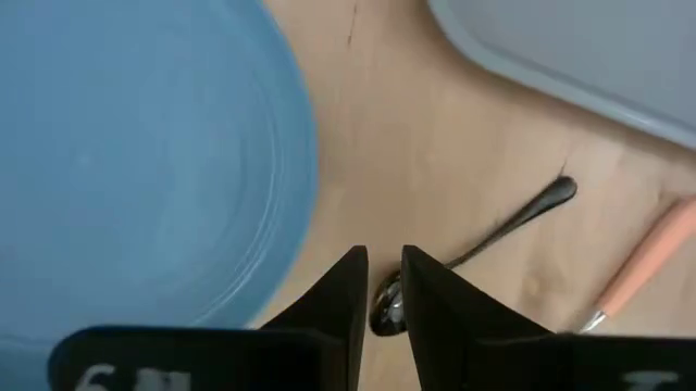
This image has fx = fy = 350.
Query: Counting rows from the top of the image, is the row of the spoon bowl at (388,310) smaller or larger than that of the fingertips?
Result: The row number is larger for the spoon bowl at (388,310).
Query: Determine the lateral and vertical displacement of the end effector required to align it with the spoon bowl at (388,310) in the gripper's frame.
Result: It's 1.4 cm to the right and 9.0 cm down in the gripper's frame.
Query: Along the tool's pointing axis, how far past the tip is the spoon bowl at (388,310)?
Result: Around 9.4 cm forward.
